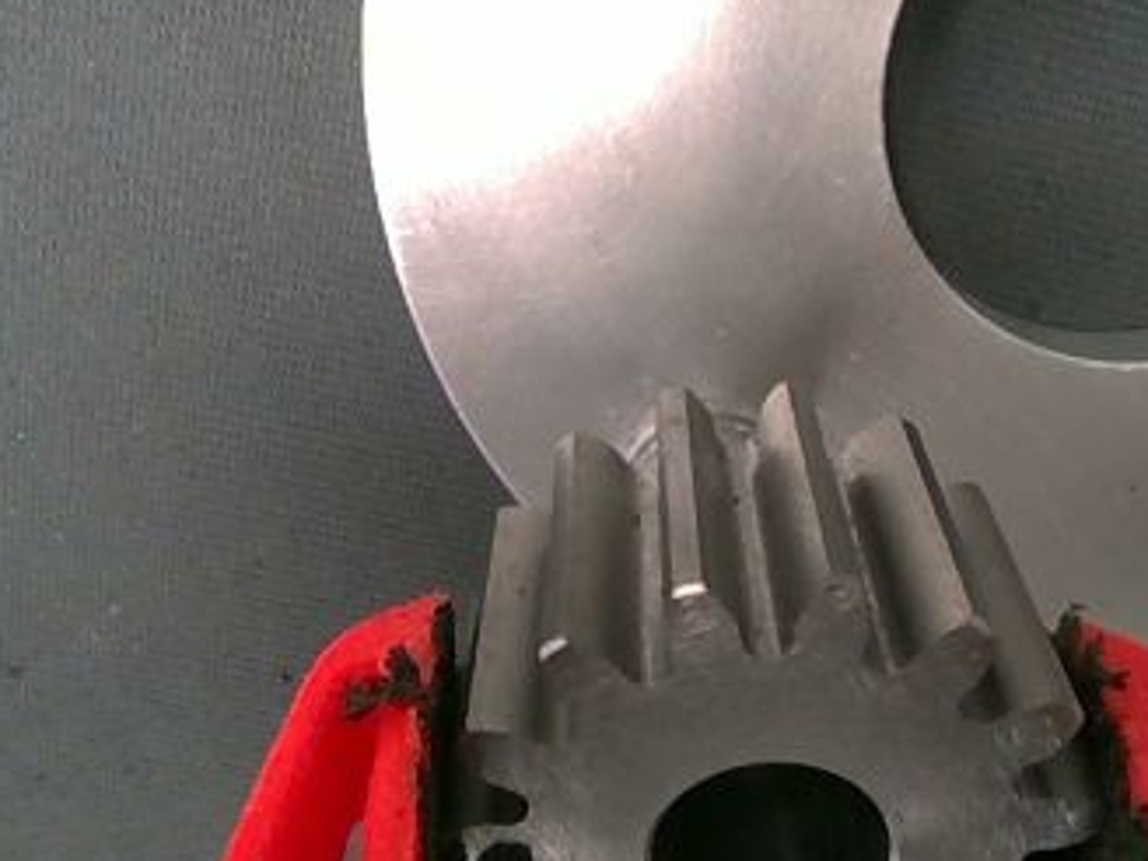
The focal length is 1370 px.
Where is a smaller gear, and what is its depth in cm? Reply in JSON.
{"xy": [764, 831], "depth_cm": 8.9}
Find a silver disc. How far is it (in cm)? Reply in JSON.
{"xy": [600, 180], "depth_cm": 11.7}
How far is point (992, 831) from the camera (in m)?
0.082
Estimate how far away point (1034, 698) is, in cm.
7.9
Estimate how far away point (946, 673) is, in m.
0.078
